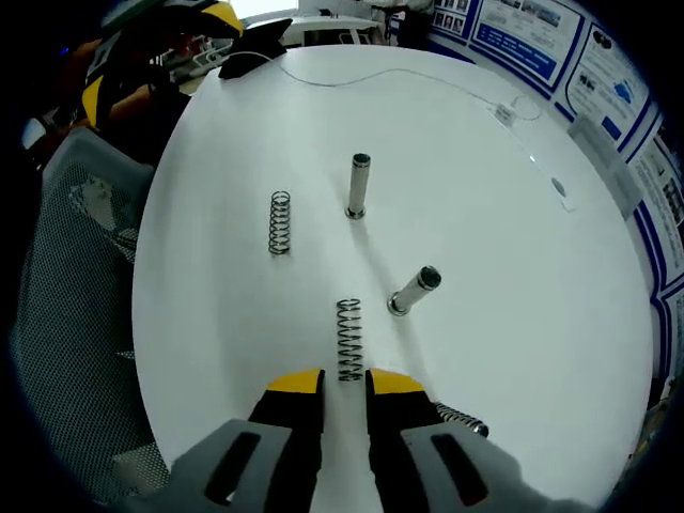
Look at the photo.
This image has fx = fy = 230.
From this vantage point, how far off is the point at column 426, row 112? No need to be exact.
10 in
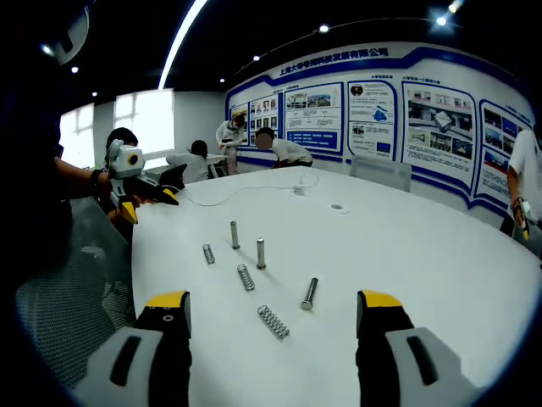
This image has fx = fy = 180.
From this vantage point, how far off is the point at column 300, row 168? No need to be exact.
51 in
